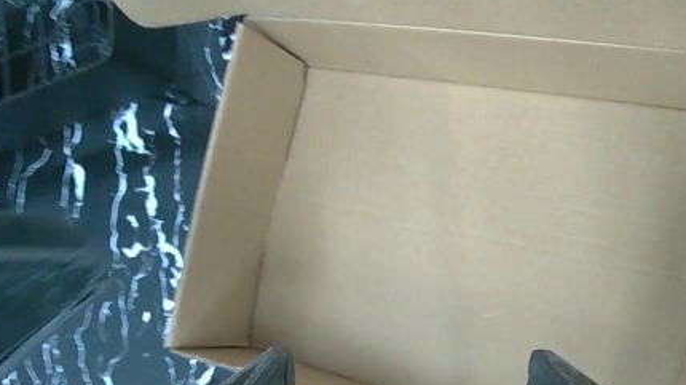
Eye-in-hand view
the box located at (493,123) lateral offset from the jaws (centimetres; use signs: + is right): +4.4
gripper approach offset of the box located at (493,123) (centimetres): 20.3
